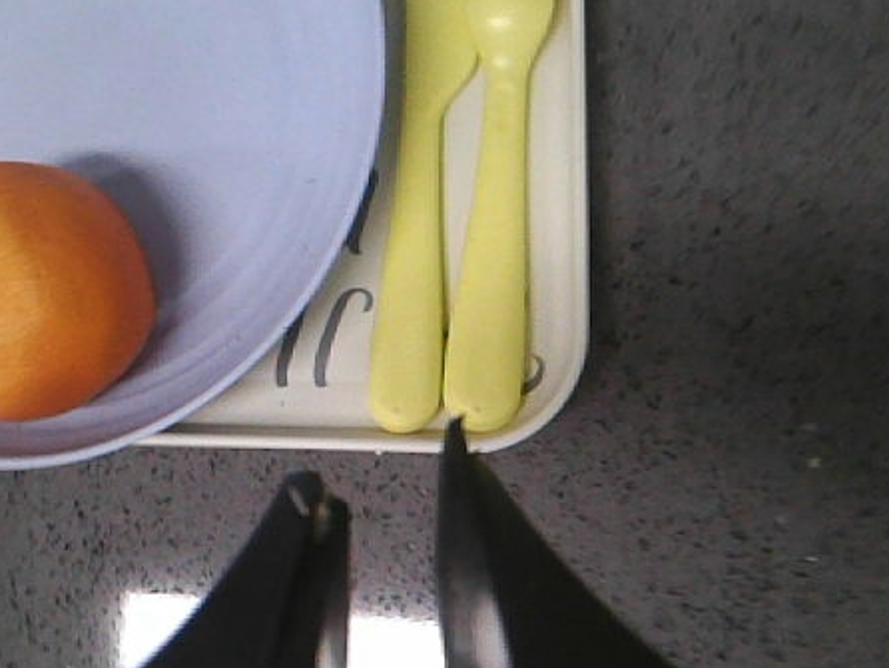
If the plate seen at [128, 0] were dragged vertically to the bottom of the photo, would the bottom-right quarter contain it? no
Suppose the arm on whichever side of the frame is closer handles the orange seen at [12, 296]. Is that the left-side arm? yes
